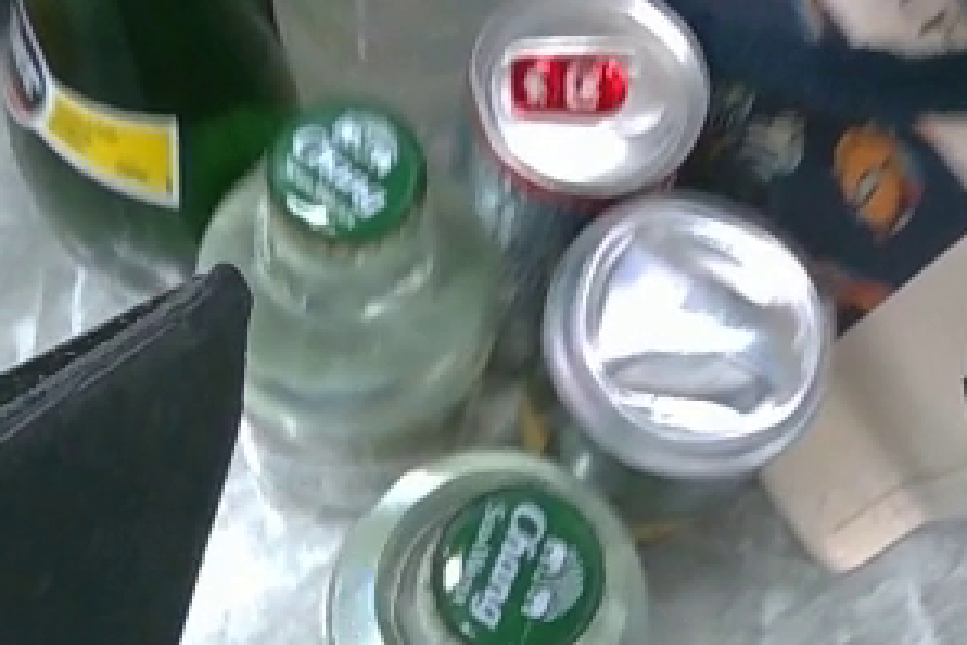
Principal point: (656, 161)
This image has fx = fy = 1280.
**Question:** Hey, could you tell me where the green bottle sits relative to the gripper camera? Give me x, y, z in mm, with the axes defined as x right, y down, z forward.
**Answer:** (-108, -26, 242)

